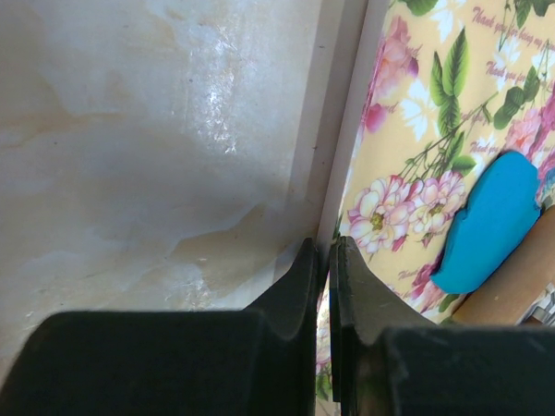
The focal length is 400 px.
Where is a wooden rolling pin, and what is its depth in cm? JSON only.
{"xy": [496, 305], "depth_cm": 24.6}
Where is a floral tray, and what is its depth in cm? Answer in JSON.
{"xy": [521, 64], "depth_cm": 17.9}
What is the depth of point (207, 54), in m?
0.097
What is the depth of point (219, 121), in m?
0.107
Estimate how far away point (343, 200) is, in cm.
13.8
